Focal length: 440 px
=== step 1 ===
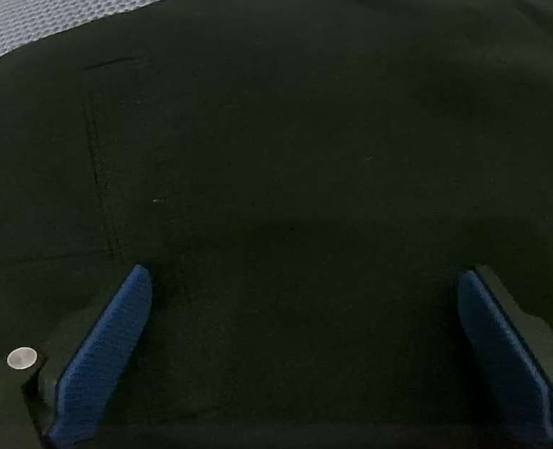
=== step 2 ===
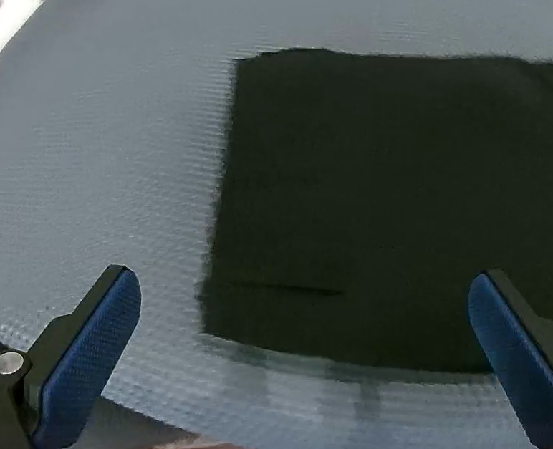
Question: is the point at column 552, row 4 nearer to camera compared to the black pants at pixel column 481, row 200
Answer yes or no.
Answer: no

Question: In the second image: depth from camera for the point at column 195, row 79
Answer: 0.288 m

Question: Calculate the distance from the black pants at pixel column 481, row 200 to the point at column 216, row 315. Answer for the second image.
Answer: 0.140 m

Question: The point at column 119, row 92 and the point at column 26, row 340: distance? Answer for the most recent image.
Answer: 0.178 m

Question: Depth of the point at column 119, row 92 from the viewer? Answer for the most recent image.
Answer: 0.286 m

